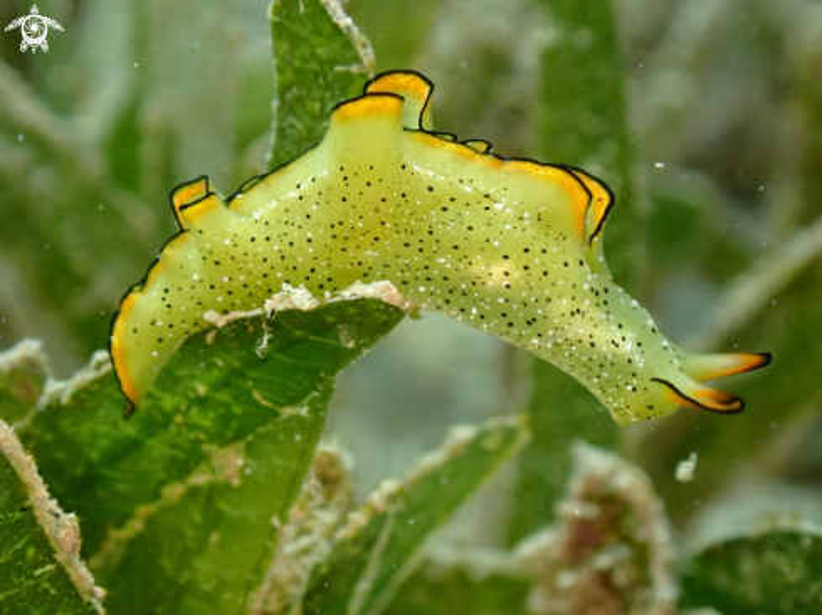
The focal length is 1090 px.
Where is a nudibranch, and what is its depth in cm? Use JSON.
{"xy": [424, 249], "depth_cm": 4.5}
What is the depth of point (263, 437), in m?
0.05
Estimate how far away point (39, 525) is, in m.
0.04
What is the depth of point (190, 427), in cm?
4.7
